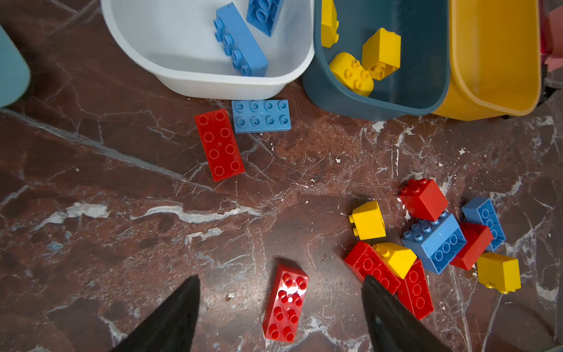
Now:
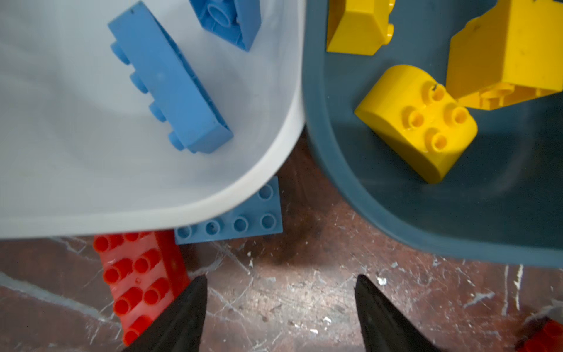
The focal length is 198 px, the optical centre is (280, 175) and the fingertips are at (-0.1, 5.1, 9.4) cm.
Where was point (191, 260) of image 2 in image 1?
[239, 146]
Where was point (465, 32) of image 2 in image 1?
[367, 42]
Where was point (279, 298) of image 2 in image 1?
[287, 169]
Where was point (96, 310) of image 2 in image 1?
[180, 175]
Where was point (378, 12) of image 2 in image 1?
[333, 26]
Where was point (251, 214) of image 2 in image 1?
[276, 116]
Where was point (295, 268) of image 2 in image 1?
[295, 152]
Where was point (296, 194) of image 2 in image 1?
[295, 113]
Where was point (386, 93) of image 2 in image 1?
[337, 63]
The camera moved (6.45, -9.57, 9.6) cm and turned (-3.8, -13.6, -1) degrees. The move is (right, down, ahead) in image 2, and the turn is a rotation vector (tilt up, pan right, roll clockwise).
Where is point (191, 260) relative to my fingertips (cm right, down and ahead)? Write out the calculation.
In image 1: (239, 146)
Lens distortion: small
With the camera's turn undone = (239, 146) rotated by (3.8, 13.6, 1) degrees = (287, 133)
Shift in y = 133 - 260 = -127 px
Pixels from centre = 133 - 175 = -42 px
Depth = (focal length × move down - pixels from centre × move ahead) / shift = (198 × (-9.57) - (-42) × 9.6) / (-127) = (-1894.86 - (-403.2)) / (-127) = -1491.66 / (-127) = 11.7 cm
Right of the camera ≈ -5.3 cm
Down from the camera ≈ 4.7 cm
Offset = (right, down, depth) - fingertips = (-5.3, 4.7, 11.7) - (-0.1, 5.1, 9.4) = (-5.2, -0.4, 2.3) cm
Would closing now pinch that exact spot? no
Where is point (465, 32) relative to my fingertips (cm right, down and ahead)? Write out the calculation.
In image 1: (367, 42)
Lens distortion: small, but non-square pixels can throw off triangulation
Estimated depth ≈ 11.2 cm
Right of the camera ≈ 10.5 cm
Down from the camera ≈ -7.6 cm
Offset = (right, down, depth) - fingertips = (10.5, -7.6, 11.2) - (-0.1, 5.1, 9.4) = (10.6, -12.7, 1.8) cm
Would closing now pinch that exact spot? no
